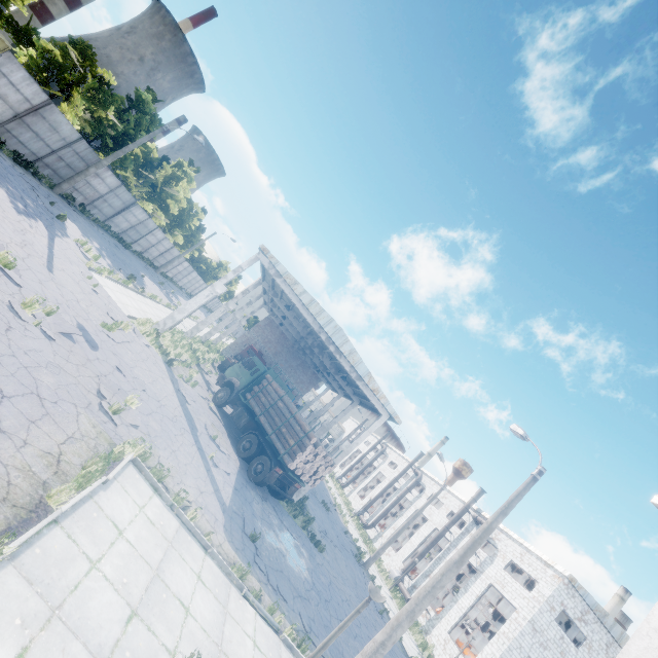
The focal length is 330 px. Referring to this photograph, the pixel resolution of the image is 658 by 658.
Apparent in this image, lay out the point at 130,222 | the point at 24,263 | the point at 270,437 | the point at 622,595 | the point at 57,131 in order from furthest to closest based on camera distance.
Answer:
the point at 622,595
the point at 130,222
the point at 57,131
the point at 270,437
the point at 24,263

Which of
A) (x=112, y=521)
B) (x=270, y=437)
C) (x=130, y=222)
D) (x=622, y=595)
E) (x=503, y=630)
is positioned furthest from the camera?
(x=622, y=595)

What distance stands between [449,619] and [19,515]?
3334 centimetres

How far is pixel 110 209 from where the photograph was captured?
28.6 meters

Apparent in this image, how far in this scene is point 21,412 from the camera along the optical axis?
245 inches

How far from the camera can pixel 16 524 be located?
4.72 meters

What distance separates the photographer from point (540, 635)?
910 inches

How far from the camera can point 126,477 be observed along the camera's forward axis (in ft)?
25.1

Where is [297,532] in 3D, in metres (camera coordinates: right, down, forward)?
(-1.54, 10.00, 16.20)

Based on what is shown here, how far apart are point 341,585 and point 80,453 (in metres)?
15.5

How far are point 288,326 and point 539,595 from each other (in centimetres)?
2928

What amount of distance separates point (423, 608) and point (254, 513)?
676 cm

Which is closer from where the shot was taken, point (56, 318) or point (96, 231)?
point (56, 318)

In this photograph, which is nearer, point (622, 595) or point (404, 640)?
point (404, 640)

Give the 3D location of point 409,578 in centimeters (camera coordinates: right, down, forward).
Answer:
(784, 2421, 3195)

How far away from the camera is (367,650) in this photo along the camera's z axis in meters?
9.44

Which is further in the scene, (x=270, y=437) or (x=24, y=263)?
(x=270, y=437)

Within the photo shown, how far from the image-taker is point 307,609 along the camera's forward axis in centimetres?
1127

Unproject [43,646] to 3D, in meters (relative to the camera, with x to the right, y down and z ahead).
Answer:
(-3.46, 3.85, 3.99)

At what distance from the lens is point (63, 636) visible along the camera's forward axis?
4242mm

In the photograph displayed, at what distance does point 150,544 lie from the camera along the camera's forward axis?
680 cm

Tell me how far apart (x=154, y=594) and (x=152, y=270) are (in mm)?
39504

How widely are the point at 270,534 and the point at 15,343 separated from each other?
1079cm
